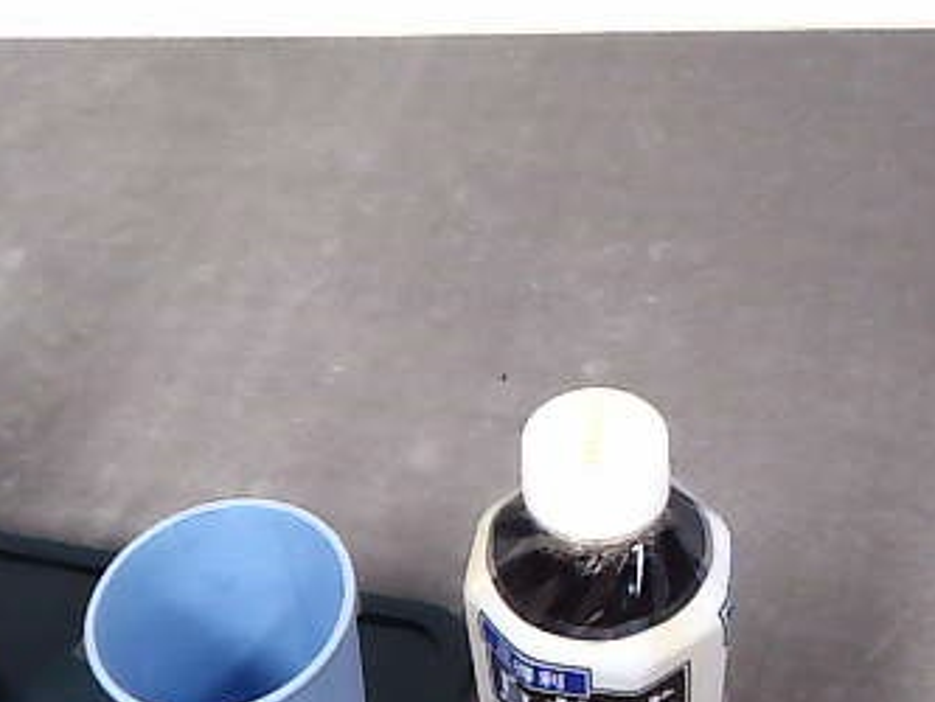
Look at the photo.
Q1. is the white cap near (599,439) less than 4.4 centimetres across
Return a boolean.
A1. true

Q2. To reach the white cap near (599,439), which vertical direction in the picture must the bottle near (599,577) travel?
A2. up

